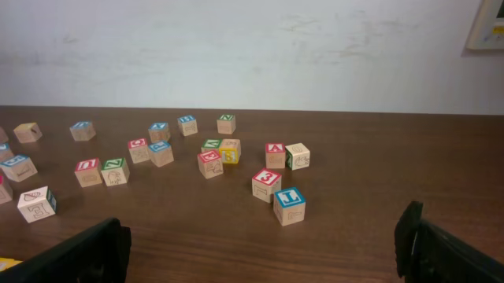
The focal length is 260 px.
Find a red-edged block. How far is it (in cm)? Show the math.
Pixel: (266, 180)
Endpoints: (259, 198), (272, 171)
Apparent size = √((272 - 259)² + (198 - 171)²) = 30 px
Real size ≈ 4.1 cm
Depth = focal length × real size / apparent size = 260 × 4.1 / 30 = 35.5 cm
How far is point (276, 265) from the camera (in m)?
0.27
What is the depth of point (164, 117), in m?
0.61
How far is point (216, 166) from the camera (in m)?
0.40
